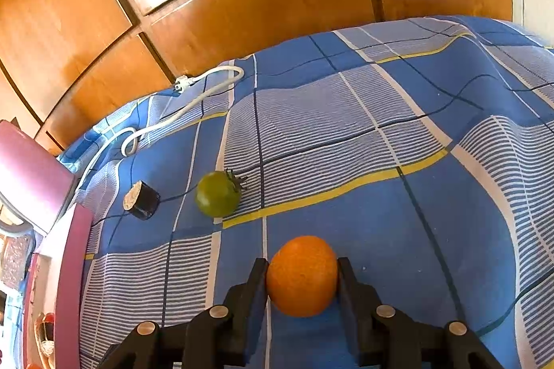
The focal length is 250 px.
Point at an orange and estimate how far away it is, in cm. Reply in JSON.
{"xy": [301, 275], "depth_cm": 10.0}
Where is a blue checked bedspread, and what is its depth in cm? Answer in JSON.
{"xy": [447, 224], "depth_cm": 11.3}
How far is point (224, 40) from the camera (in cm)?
34.0
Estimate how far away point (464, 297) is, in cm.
8.2
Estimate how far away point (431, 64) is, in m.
0.21
